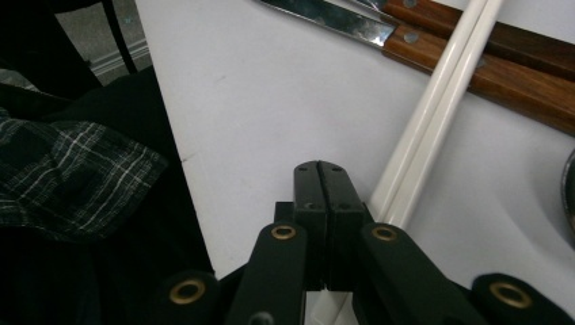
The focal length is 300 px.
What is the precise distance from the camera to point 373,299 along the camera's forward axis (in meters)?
0.06

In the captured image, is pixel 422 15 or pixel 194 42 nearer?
pixel 422 15

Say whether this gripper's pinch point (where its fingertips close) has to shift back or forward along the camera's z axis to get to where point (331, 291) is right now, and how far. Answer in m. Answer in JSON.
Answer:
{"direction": "back", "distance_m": 0.038}

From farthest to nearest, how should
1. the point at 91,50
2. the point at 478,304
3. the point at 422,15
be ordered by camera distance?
the point at 91,50 → the point at 422,15 → the point at 478,304

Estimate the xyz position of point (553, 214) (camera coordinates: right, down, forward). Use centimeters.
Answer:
(8.8, 1.7, 9.7)

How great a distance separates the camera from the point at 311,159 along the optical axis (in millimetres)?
121

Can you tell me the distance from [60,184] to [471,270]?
0.23 metres

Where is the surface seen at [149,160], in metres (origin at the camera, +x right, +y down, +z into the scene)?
(-0.101, -0.001, 0.217)

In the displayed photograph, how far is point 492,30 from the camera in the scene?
118 mm

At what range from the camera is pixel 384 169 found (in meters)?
0.11

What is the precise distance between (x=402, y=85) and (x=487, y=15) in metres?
0.04

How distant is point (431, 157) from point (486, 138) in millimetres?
27

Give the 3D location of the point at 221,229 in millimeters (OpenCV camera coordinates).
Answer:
(-26, 26, 116)

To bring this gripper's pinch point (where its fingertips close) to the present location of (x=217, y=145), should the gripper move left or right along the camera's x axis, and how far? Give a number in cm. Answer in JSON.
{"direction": "left", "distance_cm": 4.0}

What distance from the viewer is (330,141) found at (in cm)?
12.2

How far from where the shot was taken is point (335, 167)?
9.4cm

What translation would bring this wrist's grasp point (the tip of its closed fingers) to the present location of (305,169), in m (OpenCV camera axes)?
(-0.003, -0.004, -0.018)

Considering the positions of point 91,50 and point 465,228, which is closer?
point 465,228

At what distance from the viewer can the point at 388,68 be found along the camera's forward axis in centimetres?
13.2

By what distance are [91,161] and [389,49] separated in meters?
0.20

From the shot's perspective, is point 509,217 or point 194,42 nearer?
point 509,217

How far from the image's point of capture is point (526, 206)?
0.10 metres

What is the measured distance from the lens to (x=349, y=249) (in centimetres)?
7.2

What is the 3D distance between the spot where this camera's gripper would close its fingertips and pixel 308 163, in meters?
0.006

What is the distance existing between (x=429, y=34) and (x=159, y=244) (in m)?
0.20

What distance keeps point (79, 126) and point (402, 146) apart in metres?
0.22

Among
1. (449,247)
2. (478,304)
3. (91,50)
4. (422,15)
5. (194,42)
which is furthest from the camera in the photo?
(91,50)
